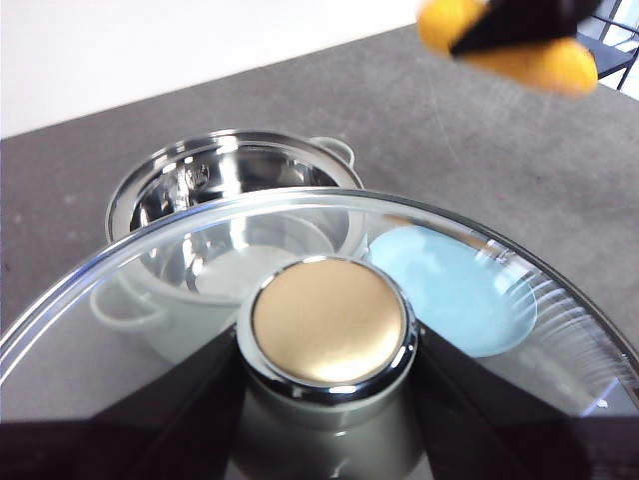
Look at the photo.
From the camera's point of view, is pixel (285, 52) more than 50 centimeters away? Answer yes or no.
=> yes
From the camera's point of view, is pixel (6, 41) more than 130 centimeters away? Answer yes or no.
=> no
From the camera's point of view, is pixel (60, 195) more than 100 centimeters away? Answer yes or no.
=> no
